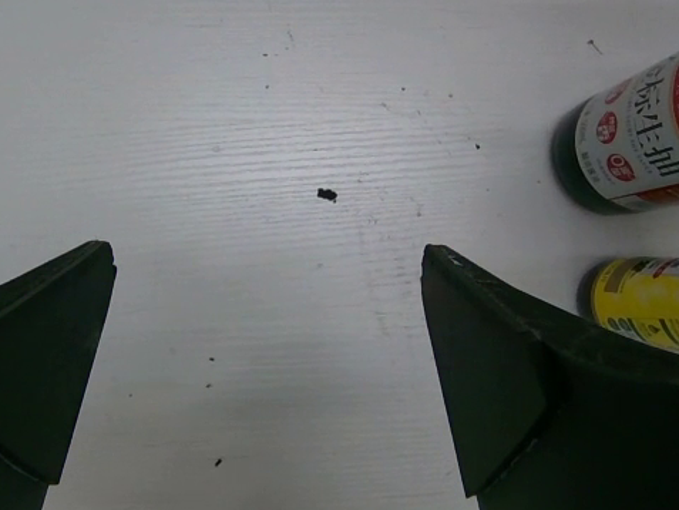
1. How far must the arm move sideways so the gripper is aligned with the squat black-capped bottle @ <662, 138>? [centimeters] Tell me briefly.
About 15 cm right, I think.
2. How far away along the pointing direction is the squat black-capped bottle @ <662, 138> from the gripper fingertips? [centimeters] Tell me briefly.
Roughly 7 cm ahead of the tips.
